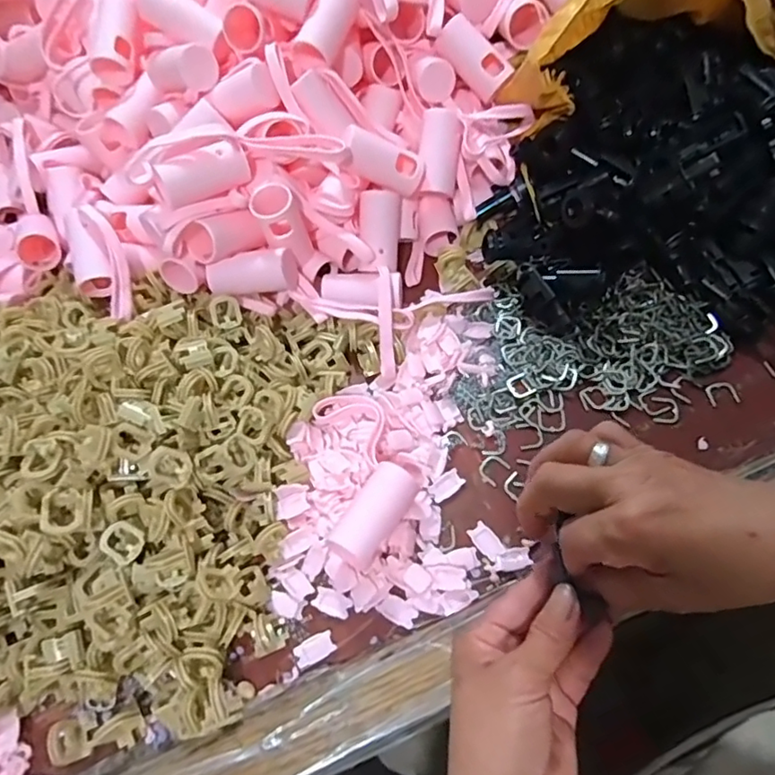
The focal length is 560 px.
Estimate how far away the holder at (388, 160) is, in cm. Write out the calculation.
Edges: (343, 137), (423, 176)
Actual size ≈ 6.6 cm
Size in pixels = √((423 - 343)² + (176 - 137)²) = 89 px
Distance from the camera = focal length · actual size / size in pixels = 560 · 6.6 / 89 = 41.5 cm
